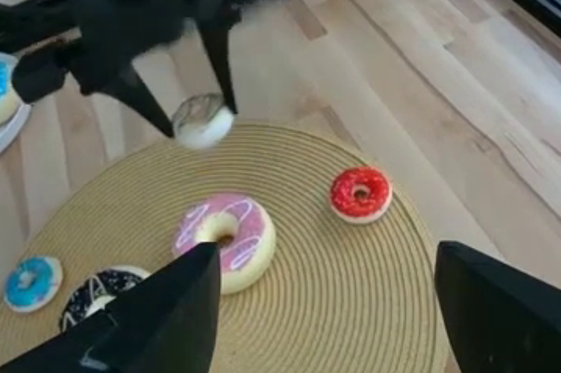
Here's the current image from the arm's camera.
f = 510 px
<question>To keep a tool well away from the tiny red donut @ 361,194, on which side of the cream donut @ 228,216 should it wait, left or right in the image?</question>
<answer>left</answer>
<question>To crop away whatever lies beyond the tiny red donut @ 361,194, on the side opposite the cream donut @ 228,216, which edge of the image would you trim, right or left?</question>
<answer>right</answer>
